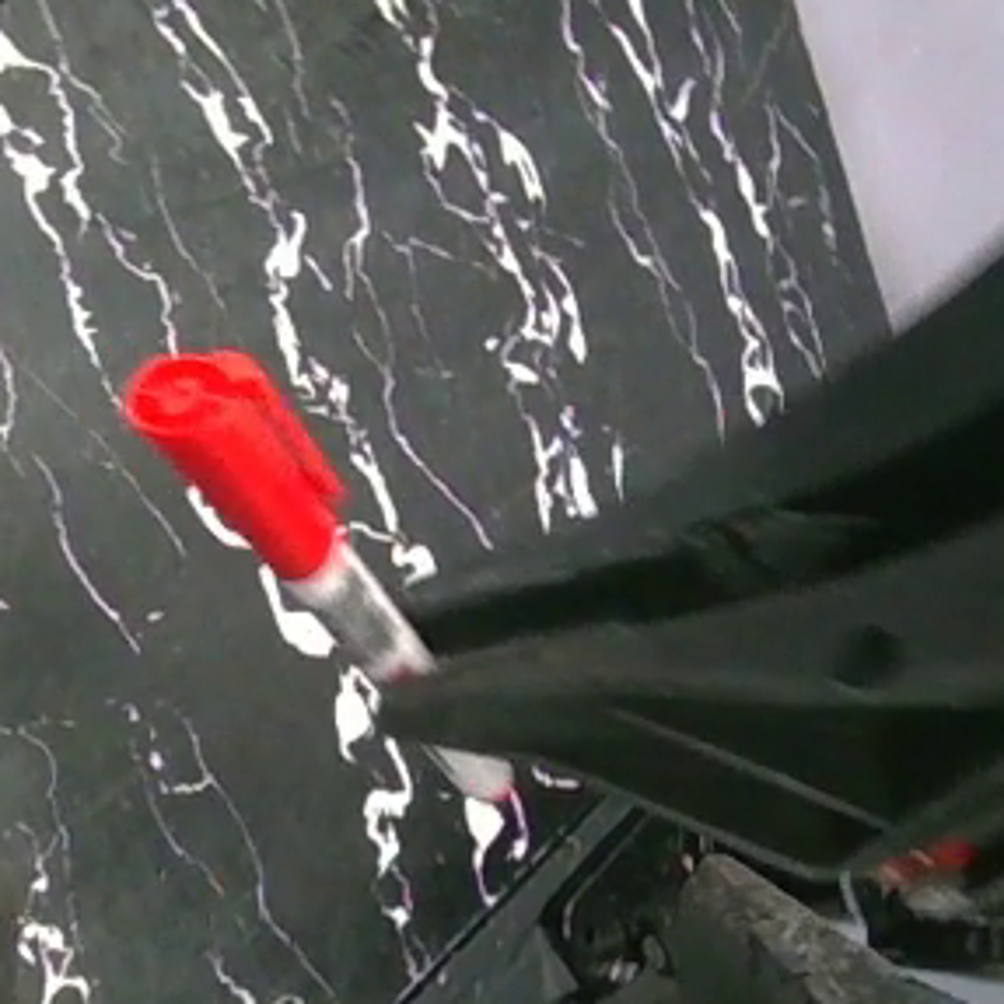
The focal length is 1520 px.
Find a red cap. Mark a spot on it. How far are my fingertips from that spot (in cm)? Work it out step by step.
Where the fingertips would meet: at (340, 884), depth ≈ 14.9 cm
Red cap: at (211, 418), depth ≈ 17.4 cm
Ahead = object depth - fingertip depth = 17.4 - 14.9 = 2.5 cm
Right of the fingertips ≈ -1.5 cm
Down from the fingertips ≈ -5.1 cm
Distance = sqrt(ahead^2 + right^2 + down^2) = sqrt(2.5^2 + (-1.5)^2 + (-5.1)^2) = 5.9 cm
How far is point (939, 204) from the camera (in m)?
0.655
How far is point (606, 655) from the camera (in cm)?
21.6
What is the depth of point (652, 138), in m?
0.547
